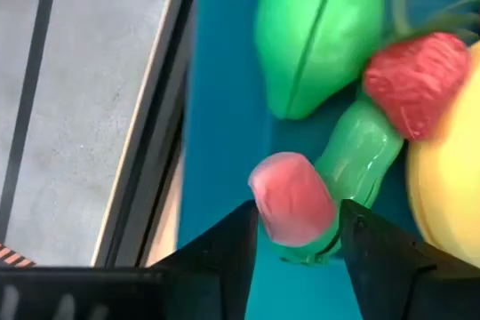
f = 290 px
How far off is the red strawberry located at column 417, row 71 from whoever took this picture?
approx. 0.086m
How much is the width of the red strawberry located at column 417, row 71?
approx. 0.028m
